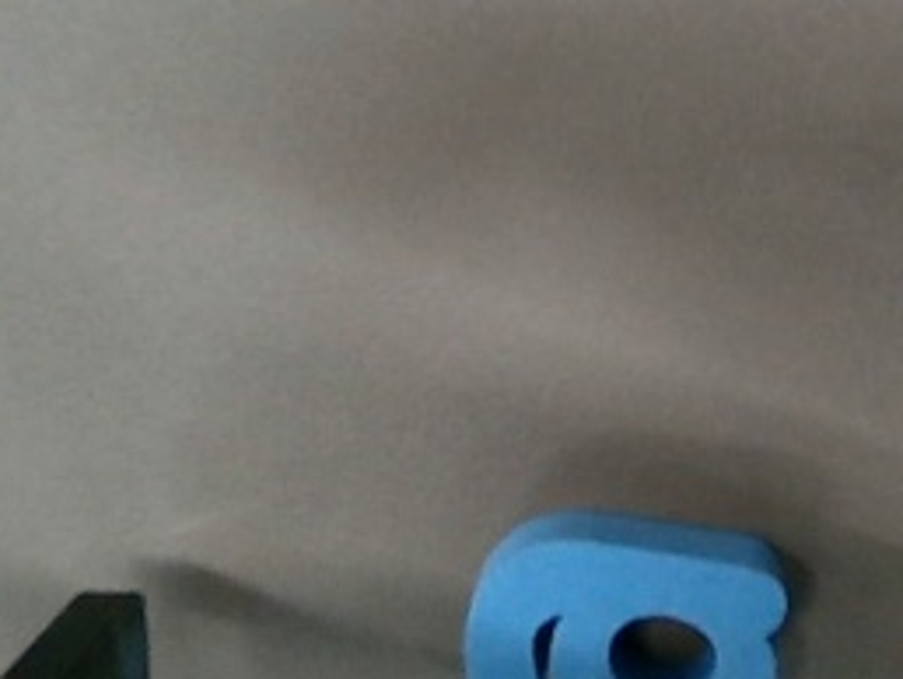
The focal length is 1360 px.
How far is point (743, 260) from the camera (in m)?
0.143
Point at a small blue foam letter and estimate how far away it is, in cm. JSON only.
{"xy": [572, 586], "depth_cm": 14.3}
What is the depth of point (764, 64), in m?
0.140
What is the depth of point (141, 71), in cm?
14.4
